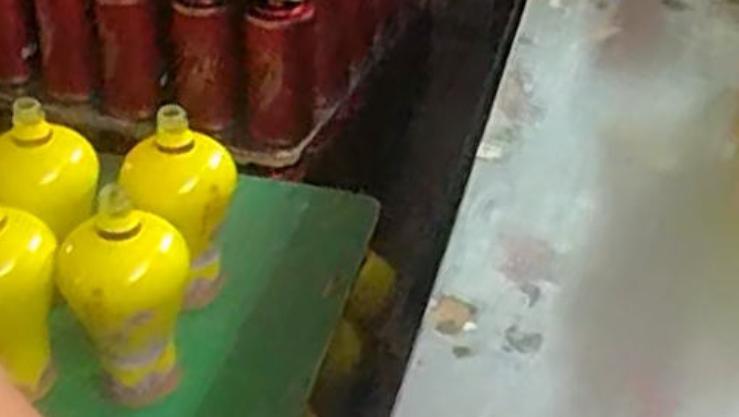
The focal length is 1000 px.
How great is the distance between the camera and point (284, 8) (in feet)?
3.780

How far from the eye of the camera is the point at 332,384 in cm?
110.2

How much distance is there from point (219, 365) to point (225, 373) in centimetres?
1.4

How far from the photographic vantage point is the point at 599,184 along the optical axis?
0.705 metres

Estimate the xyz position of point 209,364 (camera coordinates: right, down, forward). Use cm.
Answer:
(-17.9, 17.4, 112.3)

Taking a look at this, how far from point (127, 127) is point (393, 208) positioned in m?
0.413

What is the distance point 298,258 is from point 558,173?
0.505 meters

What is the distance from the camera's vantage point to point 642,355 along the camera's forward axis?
565 millimetres

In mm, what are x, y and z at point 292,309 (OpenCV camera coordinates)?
(-88, 115, 1142)

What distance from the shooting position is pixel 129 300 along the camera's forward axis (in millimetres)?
822

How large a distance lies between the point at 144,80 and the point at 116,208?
505 mm

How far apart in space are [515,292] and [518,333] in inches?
1.41

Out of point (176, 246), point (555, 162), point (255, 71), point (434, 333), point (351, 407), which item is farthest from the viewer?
point (255, 71)

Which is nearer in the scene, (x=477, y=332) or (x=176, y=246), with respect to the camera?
(x=477, y=332)

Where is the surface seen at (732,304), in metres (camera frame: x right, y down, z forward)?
(0.219, 0.058, 0.615)

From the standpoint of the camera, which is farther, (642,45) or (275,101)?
(275,101)

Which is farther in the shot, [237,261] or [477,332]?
[237,261]

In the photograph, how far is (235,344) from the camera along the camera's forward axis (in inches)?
44.56

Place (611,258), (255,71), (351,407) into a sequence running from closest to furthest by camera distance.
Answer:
(611,258) → (351,407) → (255,71)

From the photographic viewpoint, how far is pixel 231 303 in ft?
3.789

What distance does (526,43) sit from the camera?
2.863 feet

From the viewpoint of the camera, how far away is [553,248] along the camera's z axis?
633 millimetres

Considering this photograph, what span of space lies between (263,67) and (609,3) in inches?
17.13
